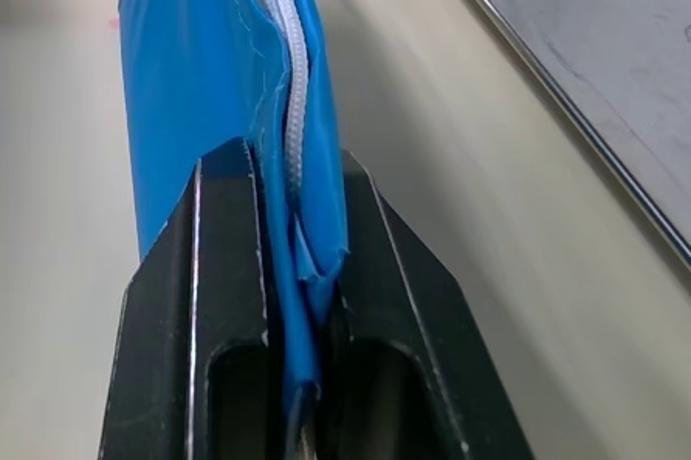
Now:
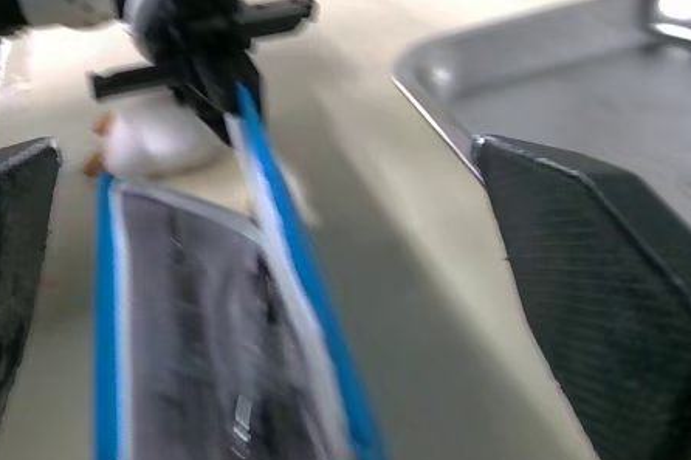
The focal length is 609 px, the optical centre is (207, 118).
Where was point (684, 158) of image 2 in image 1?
[687, 9]
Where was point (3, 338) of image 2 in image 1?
on the gripper
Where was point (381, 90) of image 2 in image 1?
out of view
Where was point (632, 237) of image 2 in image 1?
on the gripper
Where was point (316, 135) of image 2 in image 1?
out of view
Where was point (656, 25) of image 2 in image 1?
out of view
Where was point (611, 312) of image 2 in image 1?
on the gripper
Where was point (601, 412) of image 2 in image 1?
on the gripper
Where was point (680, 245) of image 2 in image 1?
on the gripper
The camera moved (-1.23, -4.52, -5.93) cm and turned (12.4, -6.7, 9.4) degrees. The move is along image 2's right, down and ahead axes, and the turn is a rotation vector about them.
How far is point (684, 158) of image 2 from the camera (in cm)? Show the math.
Match in image 1: (687, 9)
Lens distortion: too large to triangulate
Depth by eye: about 27.9 cm
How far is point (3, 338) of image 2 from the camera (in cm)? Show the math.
Match in image 1: it moves with the camera, so can't triangulate
Depth by eye: about 7.2 cm
